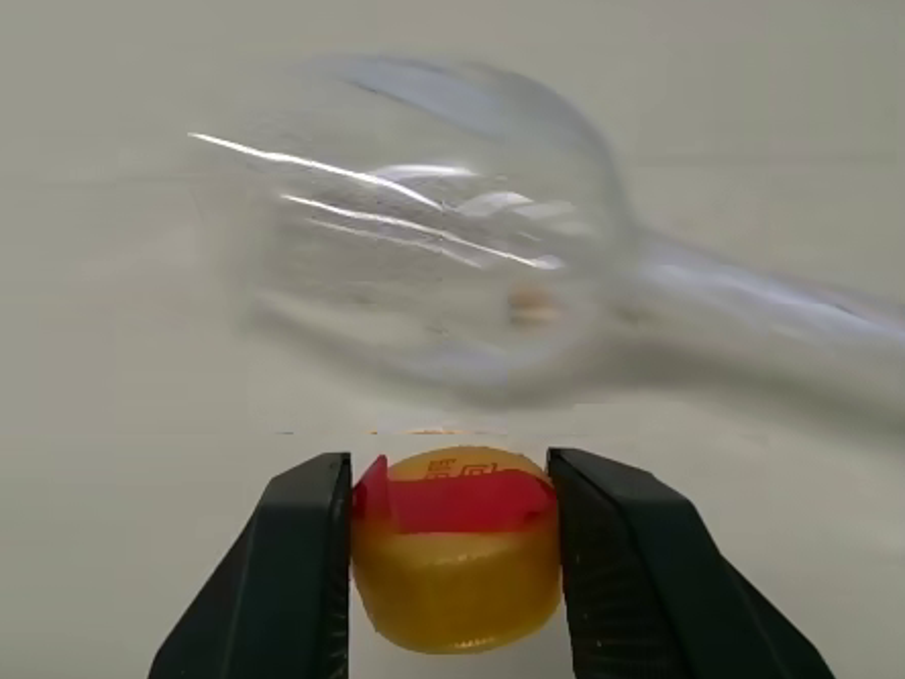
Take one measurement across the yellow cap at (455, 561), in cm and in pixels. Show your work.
Actual span: about 2.4 cm
Edges: (451, 447), (460, 653)
Span in the image = sqrt((460 - 451)^2 + (653 - 447)^2) = 206 px
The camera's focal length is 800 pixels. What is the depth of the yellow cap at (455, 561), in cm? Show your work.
Distance = focal length * actual span / span in the image = 800 * 2.4 / 206 = 9.3 cm
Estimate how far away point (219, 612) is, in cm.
6.8
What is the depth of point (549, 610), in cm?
9.3
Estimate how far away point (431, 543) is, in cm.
8.7
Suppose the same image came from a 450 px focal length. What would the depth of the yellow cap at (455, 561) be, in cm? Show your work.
Distance = focal length * actual span / span in the image = 450 * 2.4 / 206 = 5.2 cm
